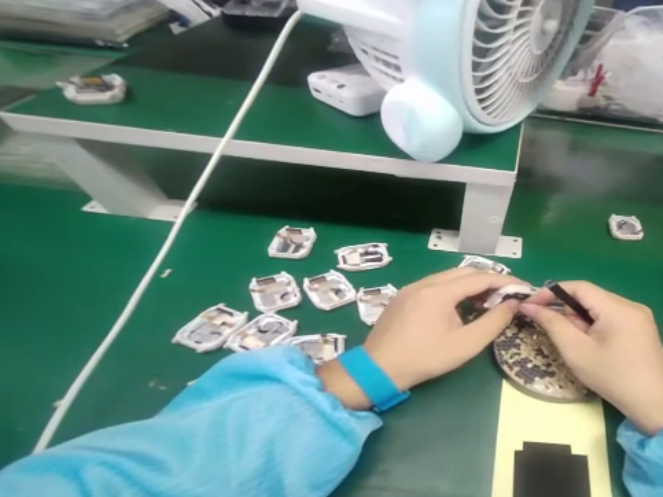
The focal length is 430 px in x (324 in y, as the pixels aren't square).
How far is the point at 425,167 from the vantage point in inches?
13.26

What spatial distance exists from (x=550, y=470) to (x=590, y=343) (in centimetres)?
12.6

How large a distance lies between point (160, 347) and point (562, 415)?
1.065ft

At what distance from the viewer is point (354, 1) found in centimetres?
27.2

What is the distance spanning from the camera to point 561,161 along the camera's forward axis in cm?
70.8

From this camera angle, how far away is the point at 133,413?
391mm

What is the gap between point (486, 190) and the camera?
35.1 cm

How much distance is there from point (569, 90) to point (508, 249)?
0.459 m

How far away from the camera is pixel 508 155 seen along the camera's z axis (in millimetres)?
336

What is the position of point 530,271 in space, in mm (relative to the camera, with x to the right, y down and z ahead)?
(390, 61, 800)

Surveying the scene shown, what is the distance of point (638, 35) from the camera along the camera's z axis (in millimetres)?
549

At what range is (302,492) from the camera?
10.07 inches

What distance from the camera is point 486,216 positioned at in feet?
1.237

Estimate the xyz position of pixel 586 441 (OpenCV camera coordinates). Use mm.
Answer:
(179, 191, 266)

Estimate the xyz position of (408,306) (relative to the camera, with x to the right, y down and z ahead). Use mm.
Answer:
(51, 52, 297)
